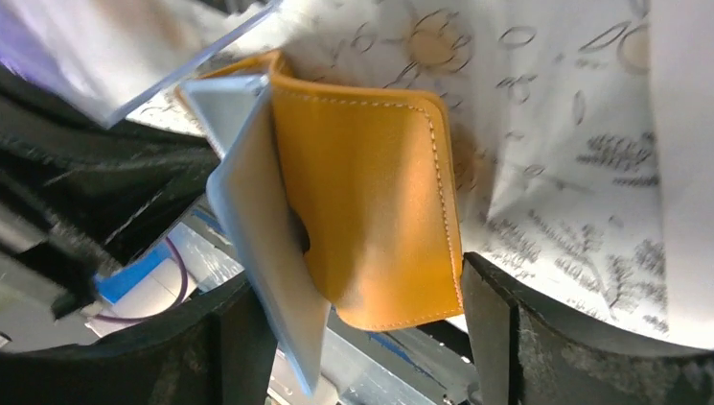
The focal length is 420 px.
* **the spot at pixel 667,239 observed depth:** 10.1 cm
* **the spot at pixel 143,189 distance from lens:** 19.1 cm
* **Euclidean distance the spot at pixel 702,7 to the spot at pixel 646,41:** 1.0 cm
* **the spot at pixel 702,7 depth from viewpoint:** 6.7 cm
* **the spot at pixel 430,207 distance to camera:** 12.7 cm
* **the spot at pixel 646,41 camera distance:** 7.6 cm
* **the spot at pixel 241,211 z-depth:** 10.6 cm
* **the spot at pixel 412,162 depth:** 12.0 cm
